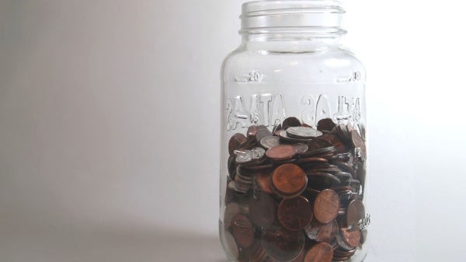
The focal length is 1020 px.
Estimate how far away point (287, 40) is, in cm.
63.2
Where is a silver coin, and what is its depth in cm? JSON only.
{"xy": [303, 132], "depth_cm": 60.0}
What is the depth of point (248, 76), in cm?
64.4
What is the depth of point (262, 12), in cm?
62.4
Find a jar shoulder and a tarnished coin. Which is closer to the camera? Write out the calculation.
Jar shoulder: at (293, 64), depth ≈ 63.5 cm
Tarnished coin: at (294, 213), depth ≈ 57.1 cm
Depths: 57.1 < 63.5
Closer to the camera: tarnished coin
